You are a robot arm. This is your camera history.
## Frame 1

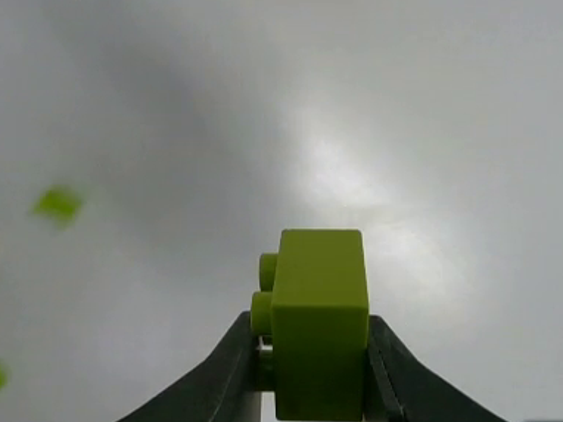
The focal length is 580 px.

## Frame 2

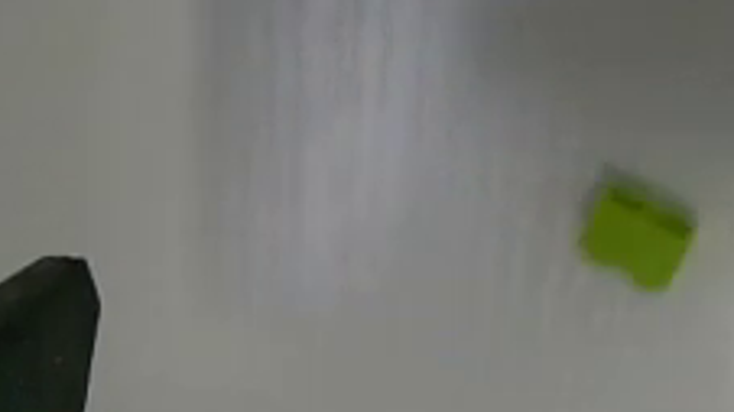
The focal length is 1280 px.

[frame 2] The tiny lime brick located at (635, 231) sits 19 centimeters from the camera.
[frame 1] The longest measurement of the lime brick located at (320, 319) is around 4 centimeters.
